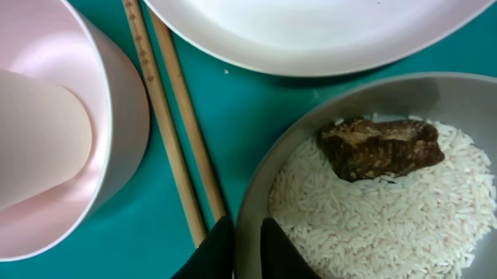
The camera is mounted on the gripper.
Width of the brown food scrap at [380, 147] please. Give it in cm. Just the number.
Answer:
2.1
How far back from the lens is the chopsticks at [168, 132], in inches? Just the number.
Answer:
5.3
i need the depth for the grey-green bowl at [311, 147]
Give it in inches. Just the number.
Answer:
4.4
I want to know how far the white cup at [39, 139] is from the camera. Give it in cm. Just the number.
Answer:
11.0
